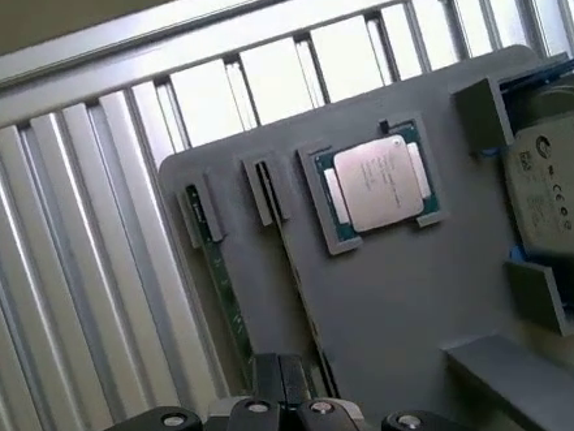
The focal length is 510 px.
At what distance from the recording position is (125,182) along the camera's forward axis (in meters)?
0.28

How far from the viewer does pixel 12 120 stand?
27.3cm

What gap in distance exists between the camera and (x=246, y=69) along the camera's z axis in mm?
281

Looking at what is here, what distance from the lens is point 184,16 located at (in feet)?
0.90

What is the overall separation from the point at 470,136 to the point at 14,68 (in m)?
0.25

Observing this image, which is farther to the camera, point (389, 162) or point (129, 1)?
point (129, 1)

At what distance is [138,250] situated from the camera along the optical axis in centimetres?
28.1

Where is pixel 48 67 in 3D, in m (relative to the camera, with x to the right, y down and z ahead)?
(-0.131, -0.082, 0.272)

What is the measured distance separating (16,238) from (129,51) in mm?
123

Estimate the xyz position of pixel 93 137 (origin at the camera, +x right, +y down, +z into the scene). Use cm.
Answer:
(-10.8, -4.3, 27.7)

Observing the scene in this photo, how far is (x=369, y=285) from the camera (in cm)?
28.0

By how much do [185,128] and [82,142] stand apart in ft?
0.19

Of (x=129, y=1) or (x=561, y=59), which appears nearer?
(x=561, y=59)

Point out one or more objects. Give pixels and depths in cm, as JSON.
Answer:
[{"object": "processor chip", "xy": [379, 182], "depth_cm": 26.4}, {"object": "grey holder tray", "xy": [395, 302], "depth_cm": 28.1}, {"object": "ribbed metal table", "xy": [20, 288], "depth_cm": 27.6}, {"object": "ram", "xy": [223, 281], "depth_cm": 25.8}]

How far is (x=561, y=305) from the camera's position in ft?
0.82

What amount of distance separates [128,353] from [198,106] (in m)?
0.14

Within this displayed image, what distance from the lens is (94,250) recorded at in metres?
0.28

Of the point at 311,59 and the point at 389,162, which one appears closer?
the point at 389,162
